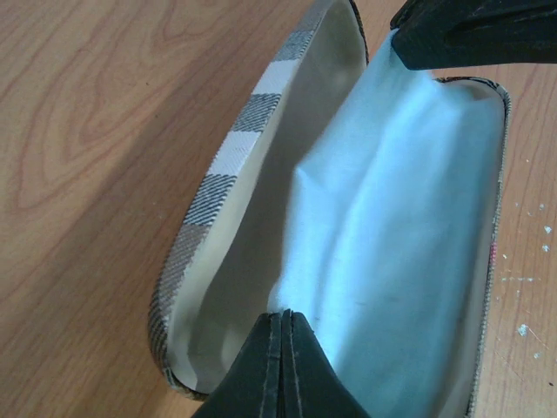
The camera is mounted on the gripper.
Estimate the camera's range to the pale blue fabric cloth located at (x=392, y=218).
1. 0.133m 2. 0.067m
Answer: 1
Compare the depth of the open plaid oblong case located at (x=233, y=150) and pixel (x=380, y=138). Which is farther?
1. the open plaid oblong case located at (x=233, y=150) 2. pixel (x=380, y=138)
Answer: 2
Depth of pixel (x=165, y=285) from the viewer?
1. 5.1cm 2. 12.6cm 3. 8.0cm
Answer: 3
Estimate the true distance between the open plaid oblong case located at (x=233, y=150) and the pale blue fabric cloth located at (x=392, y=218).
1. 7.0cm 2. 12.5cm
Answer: 1
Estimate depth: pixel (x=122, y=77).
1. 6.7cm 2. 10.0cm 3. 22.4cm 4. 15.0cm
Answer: 4
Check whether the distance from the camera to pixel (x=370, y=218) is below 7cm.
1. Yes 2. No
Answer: 2
